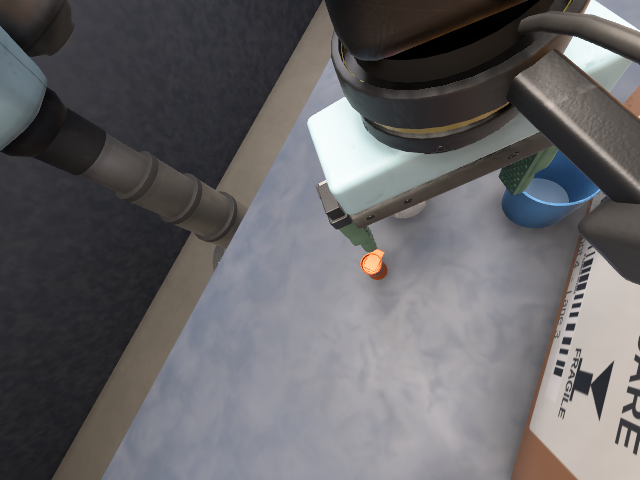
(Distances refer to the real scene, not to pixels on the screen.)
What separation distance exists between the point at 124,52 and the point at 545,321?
5.592ft

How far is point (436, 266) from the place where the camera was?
0.278 meters

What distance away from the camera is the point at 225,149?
172.8 centimetres

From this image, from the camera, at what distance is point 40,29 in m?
0.387

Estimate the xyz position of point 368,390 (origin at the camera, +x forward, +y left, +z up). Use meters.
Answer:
(0.267, -0.051, -0.159)

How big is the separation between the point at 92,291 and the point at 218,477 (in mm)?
1551

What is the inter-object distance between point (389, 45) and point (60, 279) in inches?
69.72

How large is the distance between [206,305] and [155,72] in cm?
144.3

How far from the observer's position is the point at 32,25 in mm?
379

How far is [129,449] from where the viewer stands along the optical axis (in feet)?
1.190

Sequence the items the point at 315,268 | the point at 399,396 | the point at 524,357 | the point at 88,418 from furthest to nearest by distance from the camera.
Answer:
the point at 88,418
the point at 315,268
the point at 399,396
the point at 524,357

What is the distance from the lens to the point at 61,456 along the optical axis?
154.6 centimetres

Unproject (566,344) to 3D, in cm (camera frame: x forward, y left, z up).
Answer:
(18.9, -18.4, -7.8)

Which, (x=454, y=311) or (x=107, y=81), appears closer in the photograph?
(x=454, y=311)

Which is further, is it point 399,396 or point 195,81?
point 195,81

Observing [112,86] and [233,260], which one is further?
[112,86]

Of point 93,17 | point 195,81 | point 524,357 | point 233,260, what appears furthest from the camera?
point 195,81

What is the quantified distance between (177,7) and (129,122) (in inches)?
24.24

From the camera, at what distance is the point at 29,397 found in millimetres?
1310

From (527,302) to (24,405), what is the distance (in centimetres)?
217.5

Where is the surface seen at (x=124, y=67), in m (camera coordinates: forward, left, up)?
(1.168, 0.903, 0.797)

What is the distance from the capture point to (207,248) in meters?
1.627

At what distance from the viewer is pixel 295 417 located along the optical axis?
28.7cm
